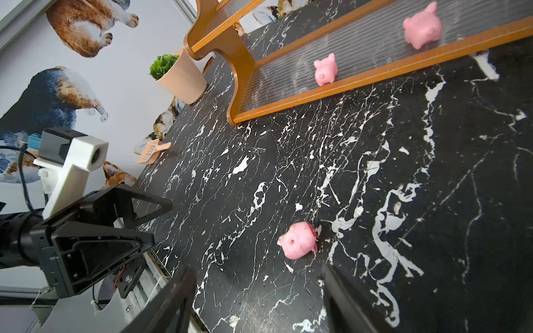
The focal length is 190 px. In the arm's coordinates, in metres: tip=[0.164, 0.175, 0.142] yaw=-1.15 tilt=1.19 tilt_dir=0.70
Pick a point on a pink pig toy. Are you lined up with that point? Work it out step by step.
Pink pig toy: at (422, 27)
Spot straight below the gripper: (336, 295)
Error right in the picture ≈ 0.171 m
Error up in the picture ≈ 0.240 m
Picture right, in the arm's axes = (cos(yaw), sin(yaw)) = (cos(-1.15), sin(-1.15)) = (0.408, -0.913)
Picture up, in the arm's axes = (-sin(yaw), cos(yaw)) = (0.913, 0.408)
Move = error right * picture right + error up * picture up = 0.171 * (0.408, -0.913) + 0.240 * (0.913, 0.408) = (0.289, -0.058) m
New position = tip + move = (0.164, 0.175) + (0.289, -0.058) = (0.453, 0.117) m
Distance to move = sqrt(0.289^2 + (-0.058)^2) = 0.295 m
Lined up (within 0.02 m)? 0.295 >= 0.02, so no
